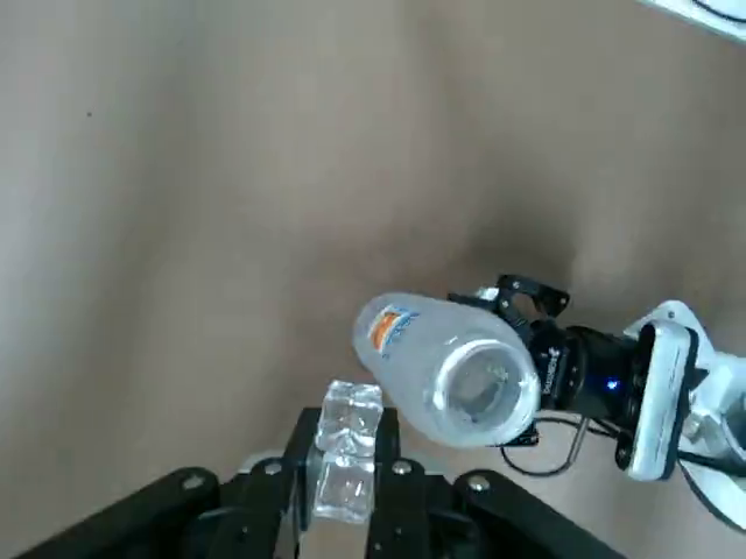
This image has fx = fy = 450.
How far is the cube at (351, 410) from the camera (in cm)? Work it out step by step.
Physical size ≈ 2.4 cm
Edges: (342, 454), (357, 384)
Apparent size = √((357 - 342)² + (454 - 384)²) = 72 px
Depth = focal length × physical size / apparent size = 450 × 2.4 / 72 = 15.0 cm
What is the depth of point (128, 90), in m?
0.422
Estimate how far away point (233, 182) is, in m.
0.445
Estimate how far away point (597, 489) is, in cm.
54.8
